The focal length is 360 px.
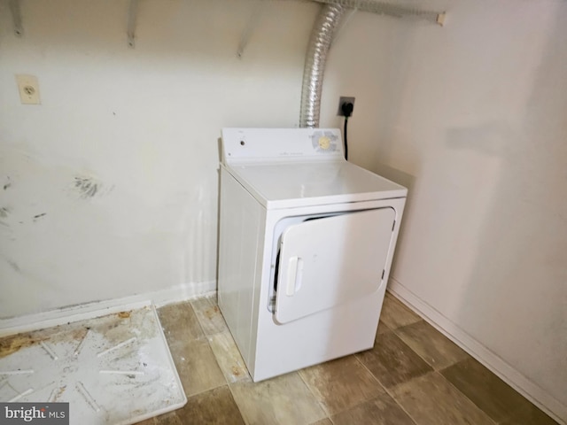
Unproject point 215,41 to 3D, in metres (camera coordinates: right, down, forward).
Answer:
(-0.30, -0.77, 1.60)

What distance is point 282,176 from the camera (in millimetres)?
1541

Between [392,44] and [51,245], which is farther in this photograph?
[392,44]

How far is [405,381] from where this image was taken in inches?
63.8

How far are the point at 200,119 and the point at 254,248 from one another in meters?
0.72

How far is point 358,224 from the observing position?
1424 millimetres

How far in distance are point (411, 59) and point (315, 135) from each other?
0.70 m

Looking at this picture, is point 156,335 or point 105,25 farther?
point 156,335

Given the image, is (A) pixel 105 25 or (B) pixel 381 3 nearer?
(A) pixel 105 25

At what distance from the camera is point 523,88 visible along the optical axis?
1471 mm

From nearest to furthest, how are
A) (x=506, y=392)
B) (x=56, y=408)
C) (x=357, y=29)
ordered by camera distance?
1. (x=56, y=408)
2. (x=506, y=392)
3. (x=357, y=29)

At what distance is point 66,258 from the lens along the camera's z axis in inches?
65.5

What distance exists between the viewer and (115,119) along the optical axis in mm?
1537

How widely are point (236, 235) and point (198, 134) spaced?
0.53 metres

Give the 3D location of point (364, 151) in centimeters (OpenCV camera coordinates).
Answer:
(50, -38, 222)

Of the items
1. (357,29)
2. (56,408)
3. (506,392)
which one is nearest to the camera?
(56,408)

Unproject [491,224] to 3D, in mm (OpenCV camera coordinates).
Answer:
(956, 55, 1644)

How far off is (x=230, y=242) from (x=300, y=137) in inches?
24.9

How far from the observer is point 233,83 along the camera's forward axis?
1.71 metres

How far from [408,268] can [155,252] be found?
4.73 ft

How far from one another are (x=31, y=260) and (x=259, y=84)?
133cm

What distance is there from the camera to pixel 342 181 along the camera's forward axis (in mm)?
1566

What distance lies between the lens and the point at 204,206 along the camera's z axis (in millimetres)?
1874
